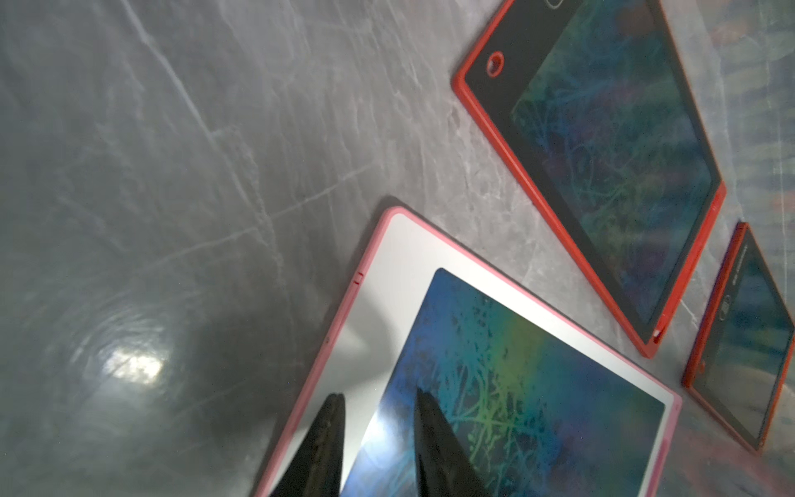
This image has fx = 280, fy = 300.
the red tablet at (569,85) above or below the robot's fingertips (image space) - above
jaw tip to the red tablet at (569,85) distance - 16.2 cm
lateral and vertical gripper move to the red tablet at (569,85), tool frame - 9.1 cm to the right, 9.4 cm up
